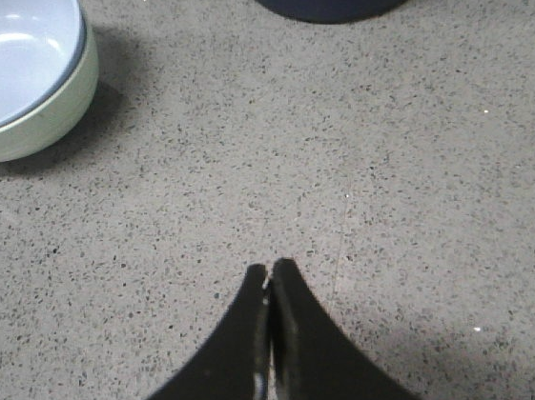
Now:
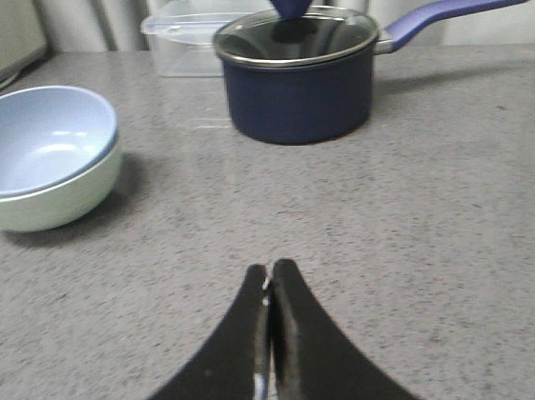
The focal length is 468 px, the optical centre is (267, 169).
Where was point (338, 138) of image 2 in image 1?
[385, 13]
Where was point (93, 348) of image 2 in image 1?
[98, 327]
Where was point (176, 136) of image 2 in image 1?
[170, 0]
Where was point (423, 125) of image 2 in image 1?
out of view
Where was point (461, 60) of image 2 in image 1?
out of view
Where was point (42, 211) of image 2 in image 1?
[8, 148]
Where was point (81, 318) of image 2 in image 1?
[79, 284]
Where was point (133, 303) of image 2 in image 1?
[138, 266]
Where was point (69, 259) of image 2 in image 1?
[54, 197]
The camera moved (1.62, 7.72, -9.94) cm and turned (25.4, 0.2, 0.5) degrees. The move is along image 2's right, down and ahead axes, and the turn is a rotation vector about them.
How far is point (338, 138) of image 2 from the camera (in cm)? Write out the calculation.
Match in image 1: (385, 13)
Lens distortion: small
With the camera's turn undone = (385, 13) rotated by (-25.4, -0.2, -0.5) degrees = (378, 225)
Disparity in y = 225 - 138 = 87 px
Pixels from centre = 225 - 169 = 56 px
Depth = (focal length * move down - pixels from centre * move ahead) / disparity = (468 * 7.72 - 56 * (-9.94)) / 87 = (3612.96 - (-556.64)) / 87 = 4169.6 / 87 = 47.9 cm
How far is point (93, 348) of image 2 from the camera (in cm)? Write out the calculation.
Match in image 1: (98, 327)
Lens distortion: small
With the camera's turn undone = (98, 327) rotated by (-25.4, -0.2, -0.5) degrees = (45, 625)
Disparity in y = 625 - 348 = 277 px
Pixels from centre = 625 - 169 = 456 px
Depth = (focal length * move down - pixels from centre * move ahead) / disparity = (468 * 7.72 - 456 * (-9.94)) / 277 = (3612.96 - (-4532.64)) / 277 = 8145.6 / 277 = 29.4 cm
